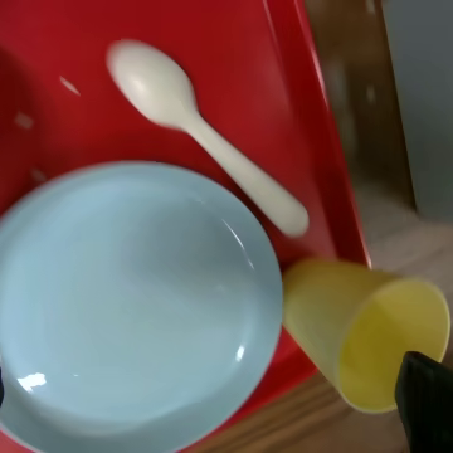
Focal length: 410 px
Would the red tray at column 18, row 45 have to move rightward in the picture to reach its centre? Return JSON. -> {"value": "yes"}
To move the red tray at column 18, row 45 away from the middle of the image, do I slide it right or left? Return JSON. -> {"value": "left"}
